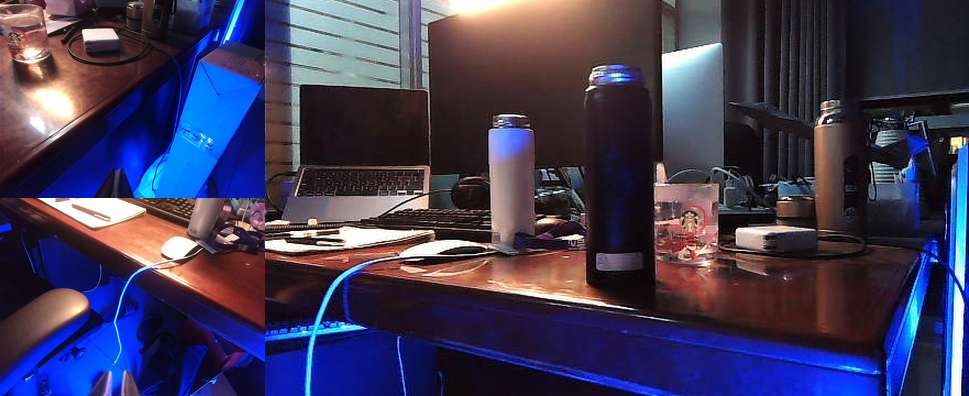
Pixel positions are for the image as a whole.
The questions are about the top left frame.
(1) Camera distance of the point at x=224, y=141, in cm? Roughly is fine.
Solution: 41 cm, roughly.
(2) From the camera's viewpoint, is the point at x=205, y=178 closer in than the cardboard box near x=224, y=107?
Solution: No.
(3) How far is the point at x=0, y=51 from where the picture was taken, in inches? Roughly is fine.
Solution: 16 in or so.
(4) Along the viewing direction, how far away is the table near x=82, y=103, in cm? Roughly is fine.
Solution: That's 29 cm.
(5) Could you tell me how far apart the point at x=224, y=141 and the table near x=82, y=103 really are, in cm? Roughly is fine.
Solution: 31 cm or so.
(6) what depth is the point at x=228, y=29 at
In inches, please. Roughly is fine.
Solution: 27 in.
